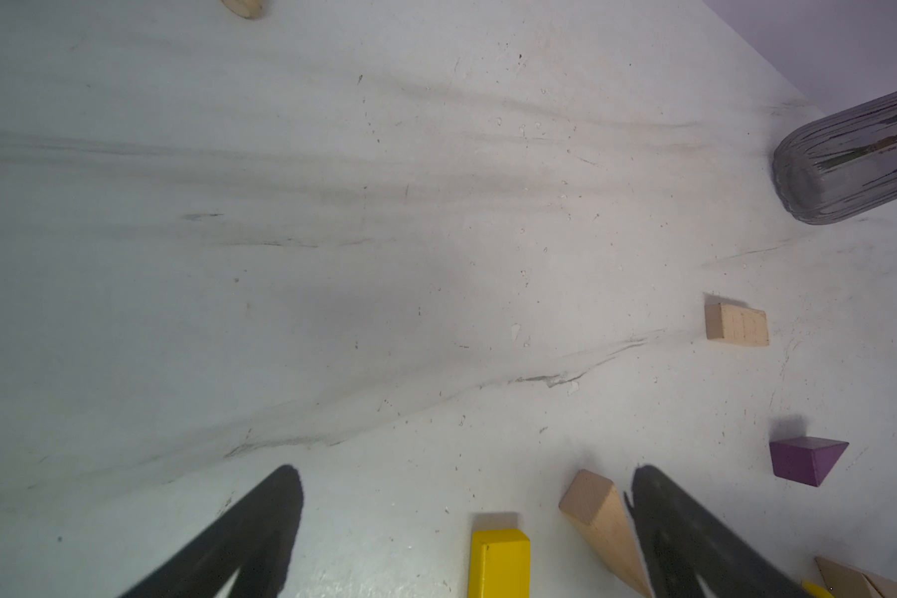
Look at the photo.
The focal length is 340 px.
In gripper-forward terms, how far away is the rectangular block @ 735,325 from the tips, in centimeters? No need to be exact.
It's 17cm.
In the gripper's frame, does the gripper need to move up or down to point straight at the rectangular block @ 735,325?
Shift down.
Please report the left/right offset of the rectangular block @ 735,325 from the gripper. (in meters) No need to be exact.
Something like 0.22m to the right.
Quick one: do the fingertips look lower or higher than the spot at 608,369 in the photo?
In the photo, the fingertips appear lower than the spot at 608,369.
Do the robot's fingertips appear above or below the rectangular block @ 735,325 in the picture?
The robot's fingertips appear below the rectangular block @ 735,325 in the picture.
